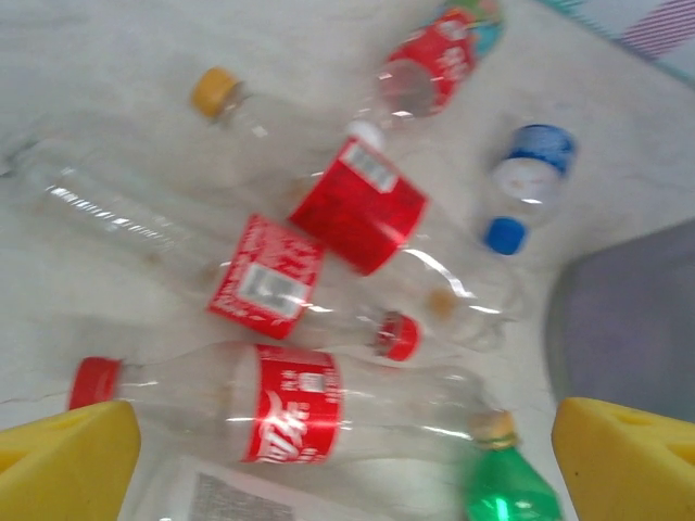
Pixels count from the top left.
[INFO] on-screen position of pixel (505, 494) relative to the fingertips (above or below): Below.
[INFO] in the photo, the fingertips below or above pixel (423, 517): Above.
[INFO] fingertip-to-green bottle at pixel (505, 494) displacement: Right by 105 mm; down by 181 mm; forward by 110 mm.
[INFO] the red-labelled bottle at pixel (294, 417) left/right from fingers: Left by 24 mm.
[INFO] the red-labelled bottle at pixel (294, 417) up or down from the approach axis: Down.
